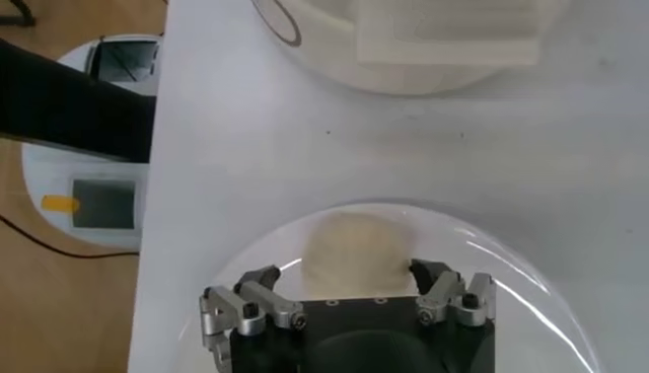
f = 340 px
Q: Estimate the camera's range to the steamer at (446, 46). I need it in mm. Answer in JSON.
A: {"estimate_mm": 151}
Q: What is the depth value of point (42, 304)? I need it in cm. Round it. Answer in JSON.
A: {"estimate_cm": 103}
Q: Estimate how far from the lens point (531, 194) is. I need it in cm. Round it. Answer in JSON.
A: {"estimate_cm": 27}
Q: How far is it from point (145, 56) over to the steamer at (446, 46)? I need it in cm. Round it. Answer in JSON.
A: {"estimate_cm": 97}
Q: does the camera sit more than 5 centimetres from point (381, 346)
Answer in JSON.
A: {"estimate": true}
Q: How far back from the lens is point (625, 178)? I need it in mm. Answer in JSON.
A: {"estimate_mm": 266}
